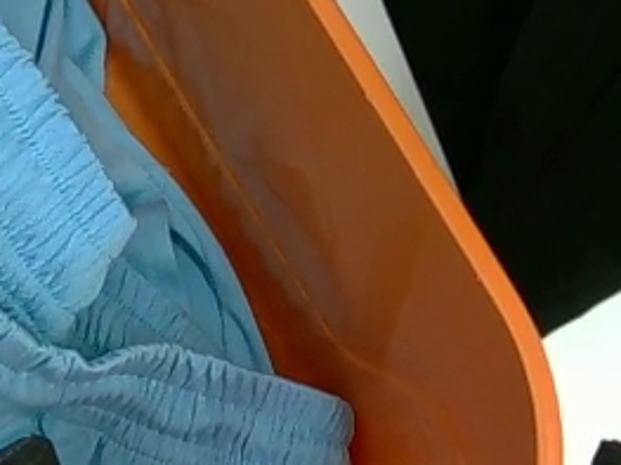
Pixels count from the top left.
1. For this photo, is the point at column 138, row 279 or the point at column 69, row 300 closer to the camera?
the point at column 69, row 300
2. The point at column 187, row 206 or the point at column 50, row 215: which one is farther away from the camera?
the point at column 187, row 206
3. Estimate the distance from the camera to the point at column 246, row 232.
14.5 inches
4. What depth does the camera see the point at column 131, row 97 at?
15.6 inches
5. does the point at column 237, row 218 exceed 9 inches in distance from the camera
yes
